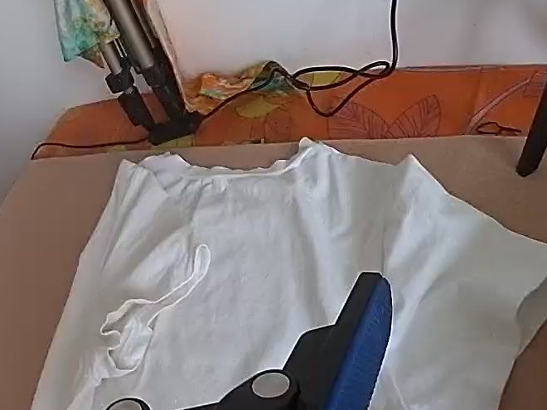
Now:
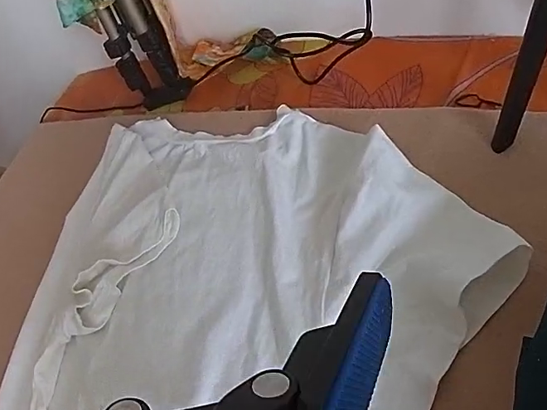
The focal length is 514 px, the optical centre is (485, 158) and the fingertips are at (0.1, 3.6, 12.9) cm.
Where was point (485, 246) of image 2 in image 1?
[531, 264]
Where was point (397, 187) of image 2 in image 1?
[439, 214]
